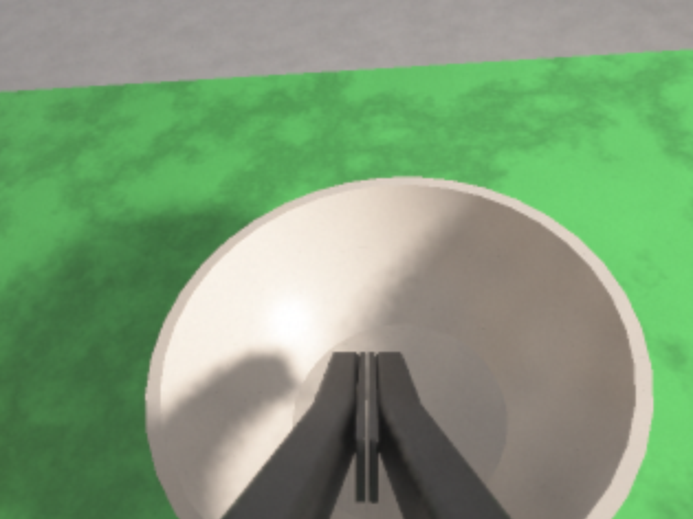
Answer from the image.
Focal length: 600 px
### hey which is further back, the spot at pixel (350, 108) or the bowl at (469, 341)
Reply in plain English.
It would be the spot at pixel (350, 108).

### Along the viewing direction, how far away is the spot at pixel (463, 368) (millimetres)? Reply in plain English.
It's 155 mm away.

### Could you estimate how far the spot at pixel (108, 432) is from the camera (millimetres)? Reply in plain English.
Depth: 161 mm.

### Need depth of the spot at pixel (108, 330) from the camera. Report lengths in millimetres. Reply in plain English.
Approximately 183 mm.

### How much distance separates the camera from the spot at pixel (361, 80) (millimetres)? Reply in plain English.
I'd estimate 252 mm.

